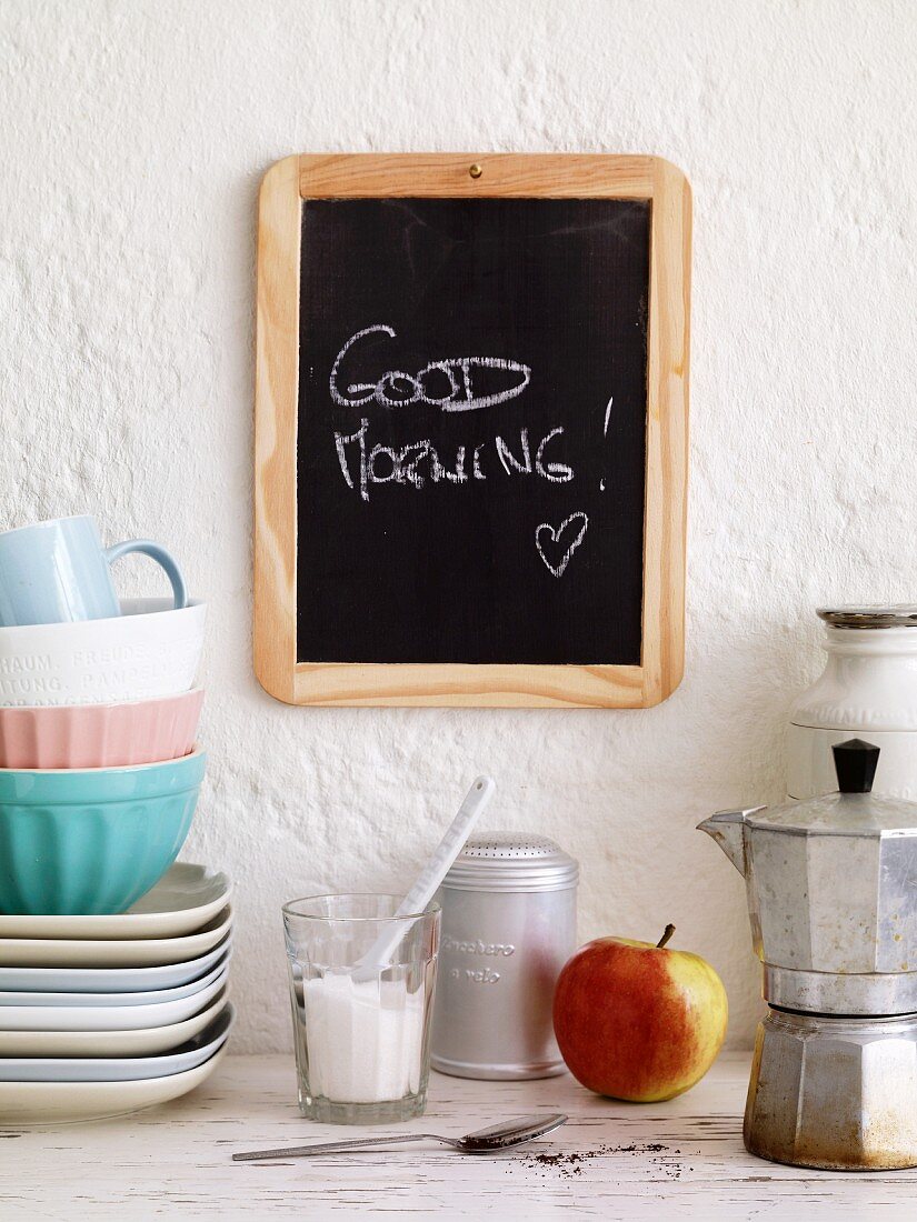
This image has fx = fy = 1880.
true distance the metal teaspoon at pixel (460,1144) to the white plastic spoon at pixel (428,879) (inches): 4.8
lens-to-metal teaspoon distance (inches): 31.1
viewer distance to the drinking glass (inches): 32.0
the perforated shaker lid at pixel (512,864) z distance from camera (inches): 34.3
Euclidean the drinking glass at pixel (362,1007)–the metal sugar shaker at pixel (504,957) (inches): 3.4
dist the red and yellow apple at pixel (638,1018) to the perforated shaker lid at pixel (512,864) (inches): 3.7
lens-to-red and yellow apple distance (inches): 32.5
